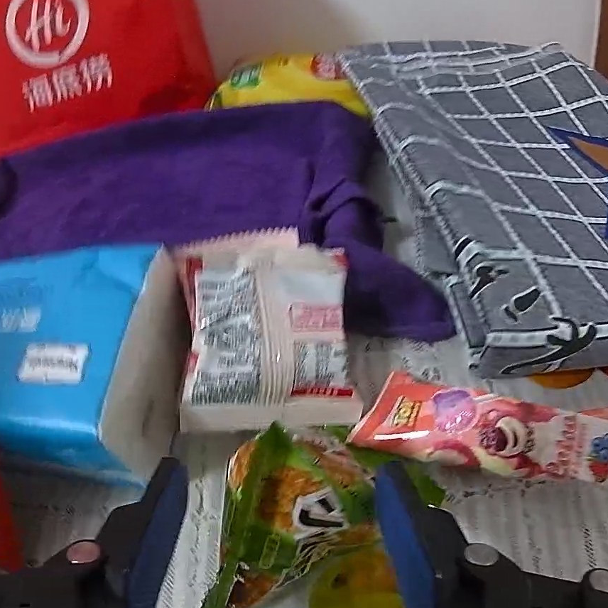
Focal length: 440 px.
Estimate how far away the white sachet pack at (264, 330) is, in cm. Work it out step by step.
Actual size ~ 5.5 cm
Endpoints: (192, 336), (343, 324)
Size in the image = sqrt((343 - 192)**2 + (336 - 324)**2) = 151 px
Distance = focal length * actual size / size in the image = 440 * 5.5 / 151 = 16.0 cm
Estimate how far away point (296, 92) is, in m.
0.32
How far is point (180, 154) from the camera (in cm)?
32.0
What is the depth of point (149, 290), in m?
0.15
